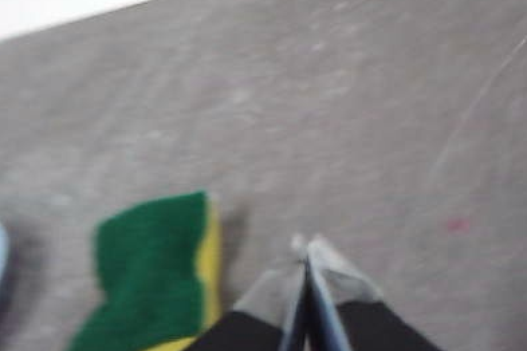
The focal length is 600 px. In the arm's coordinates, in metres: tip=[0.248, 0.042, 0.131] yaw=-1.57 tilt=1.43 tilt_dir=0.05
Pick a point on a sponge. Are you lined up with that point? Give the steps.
Sponge: at (153, 279)
Spot straight below the gripper: below the image
Offset right in the image ≈ -0.104 m
Offset up in the image ≈ 0.117 m
Image right, in the arm's axes = (cos(yaw), sin(yaw)) = (cos(-1.57), sin(-1.57)) = (0.001, -1.000)
Image up, in the arm's axes = (-sin(yaw), cos(yaw)) = (1.000, 0.001)
Move = offset right × image right + offset up × image up = -0.104 × (0.001, -1.000) + 0.117 × (1.000, 0.001) = (0.117, 0.104) m
Target = tip + move = (0.248, 0.042) + (0.117, 0.104) = (0.365, 0.146) m
Distance to move = √(0.117² + 0.104²) = 0.157 m
Lined up (within 0.02 m)? 0.157 ≥ 0.02, so no
